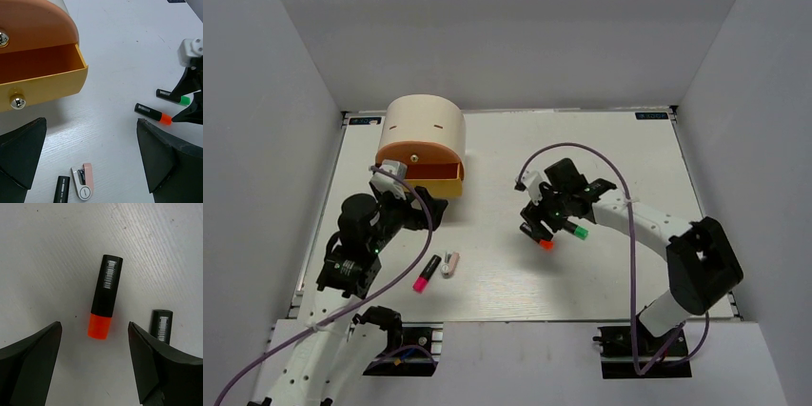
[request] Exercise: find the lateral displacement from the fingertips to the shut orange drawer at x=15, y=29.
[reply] Left: 9.4 cm.
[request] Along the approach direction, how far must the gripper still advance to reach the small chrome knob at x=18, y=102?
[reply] 6.9 cm.
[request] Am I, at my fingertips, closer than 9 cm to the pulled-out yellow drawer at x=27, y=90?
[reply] Nope.
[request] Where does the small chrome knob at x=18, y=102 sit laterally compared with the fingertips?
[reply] Left: 10.8 cm.
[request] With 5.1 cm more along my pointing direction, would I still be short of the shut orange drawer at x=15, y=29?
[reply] Yep.
